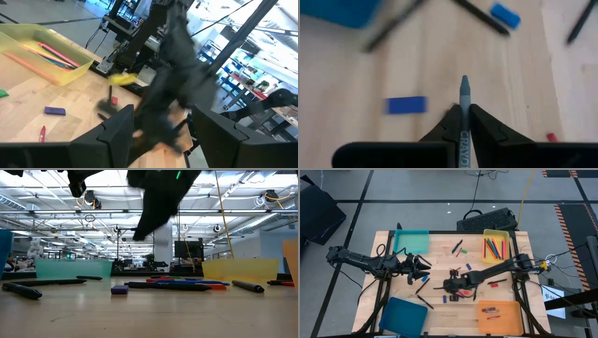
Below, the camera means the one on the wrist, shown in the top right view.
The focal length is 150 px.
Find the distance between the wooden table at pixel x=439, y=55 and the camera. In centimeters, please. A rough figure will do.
21
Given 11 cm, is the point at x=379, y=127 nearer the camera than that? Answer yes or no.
no
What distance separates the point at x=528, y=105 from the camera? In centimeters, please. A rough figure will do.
20
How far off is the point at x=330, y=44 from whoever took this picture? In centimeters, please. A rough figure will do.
20
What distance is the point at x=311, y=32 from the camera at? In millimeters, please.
204
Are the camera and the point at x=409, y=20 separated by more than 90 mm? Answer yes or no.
yes
